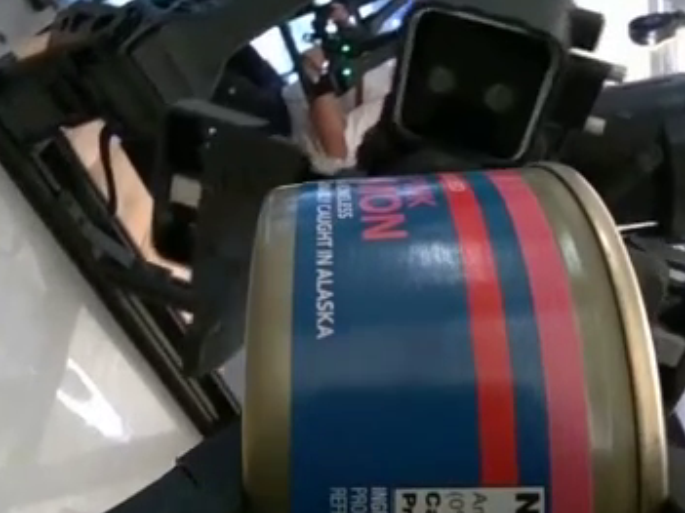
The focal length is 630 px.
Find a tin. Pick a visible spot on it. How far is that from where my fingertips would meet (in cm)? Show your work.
Where the fingertips would meet: at (413, 417), depth ≈ 11.0 cm
Tin: at (455, 428), depth ≈ 6.7 cm
Ahead = object depth − fingertip depth = 6.7 − 11.0 = -4.3 cm
Right of the fingertips ≈ 0.1 cm
Down from the fingertips ≈ -0.6 cm
Straight-line distance = √(ahead² + right² + down²) = √((-4.3)² + 0.1² + (-0.6)²) = 4.3 cm
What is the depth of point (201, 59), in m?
0.436
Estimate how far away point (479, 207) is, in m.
0.081
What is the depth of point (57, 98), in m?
0.440
